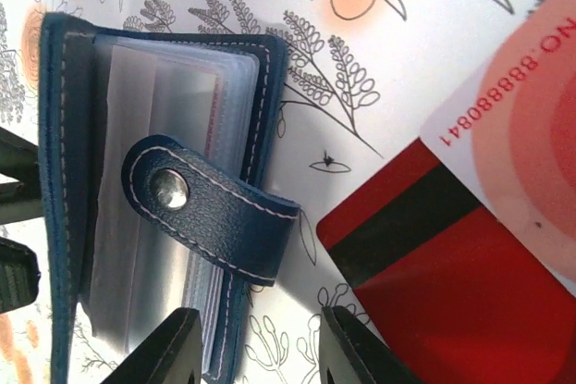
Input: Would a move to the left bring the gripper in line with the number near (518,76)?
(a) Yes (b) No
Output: b
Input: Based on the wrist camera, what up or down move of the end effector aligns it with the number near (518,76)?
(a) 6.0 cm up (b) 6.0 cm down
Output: a
